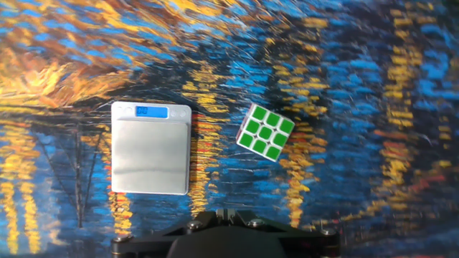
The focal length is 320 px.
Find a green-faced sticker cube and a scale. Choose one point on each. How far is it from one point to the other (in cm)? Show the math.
Green-faced sticker cube: at (265, 132), depth ≈ 40.0 cm
Scale: at (150, 146), depth ≈ 44.0 cm
Gap across the image ≈ 15.3 cm
Depth gap = 44.0 - 40.0 = 4.0 cm
Distance = sqrt(gap across the image^2 + depth gap^2) = sqrt(15.3^2 + 4.0^2) = 15.8 cm
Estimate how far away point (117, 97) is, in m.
0.44
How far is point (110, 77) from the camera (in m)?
0.44
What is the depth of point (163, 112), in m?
0.44
